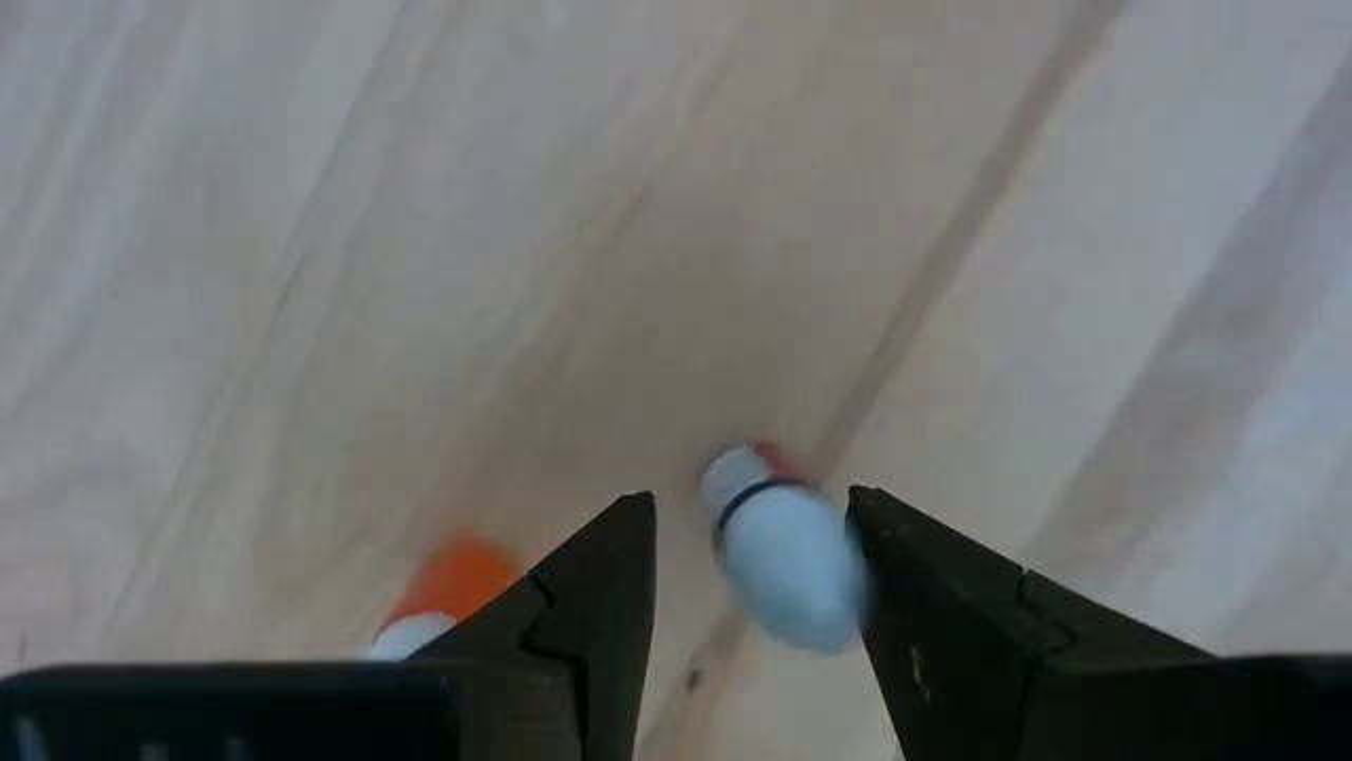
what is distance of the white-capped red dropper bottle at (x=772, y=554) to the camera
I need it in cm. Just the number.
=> 9.5
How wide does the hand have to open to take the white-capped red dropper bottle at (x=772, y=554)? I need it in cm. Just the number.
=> 1.9
